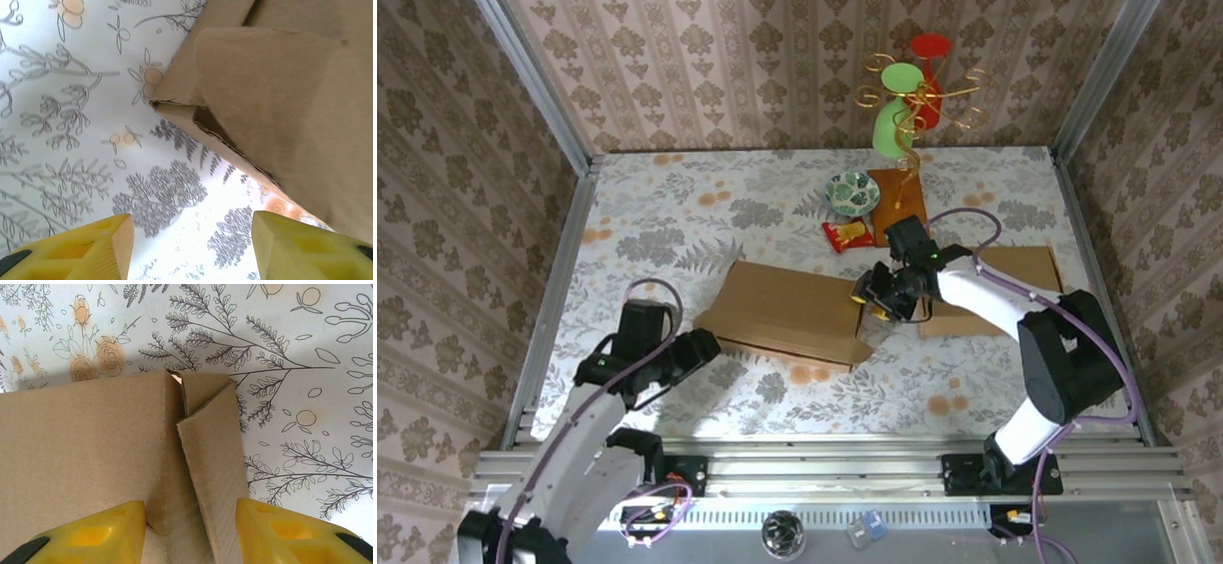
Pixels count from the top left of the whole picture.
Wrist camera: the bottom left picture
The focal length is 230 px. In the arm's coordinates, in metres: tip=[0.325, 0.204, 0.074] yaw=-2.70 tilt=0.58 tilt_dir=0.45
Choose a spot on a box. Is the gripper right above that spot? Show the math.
Box: at (88, 442)
Spot straight below the gripper: (195, 504)
Error right in the picture ≈ -0.058 m
Error up in the picture ≈ 0.016 m
Picture right, in the arm's axes = (cos(yaw), sin(yaw)) = (cos(-2.70), sin(-2.70)) = (-0.904, -0.427)
Picture up, in the arm's axes = (-sin(yaw), cos(yaw)) = (0.427, -0.904)
Move = error right · picture right + error up · picture up = -0.058 · (-0.904, -0.427) + 0.016 · (0.427, -0.904) = (0.059, 0.010) m
New position = tip + move = (0.325, 0.204) + (0.059, 0.010) = (0.384, 0.214) m
Distance to move = √(0.059² + 0.010²) = 0.060 m
Lined up (within 0.02 m)? 0.060 ≥ 0.02, so no
